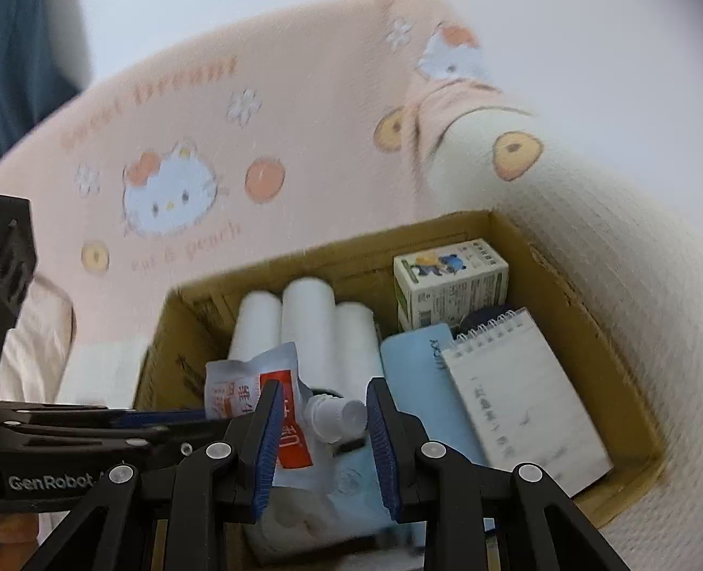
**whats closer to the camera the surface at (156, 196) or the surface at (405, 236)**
the surface at (405, 236)

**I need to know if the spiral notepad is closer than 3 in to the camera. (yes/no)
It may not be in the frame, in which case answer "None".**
no

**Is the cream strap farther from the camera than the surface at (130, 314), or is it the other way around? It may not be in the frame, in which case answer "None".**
None

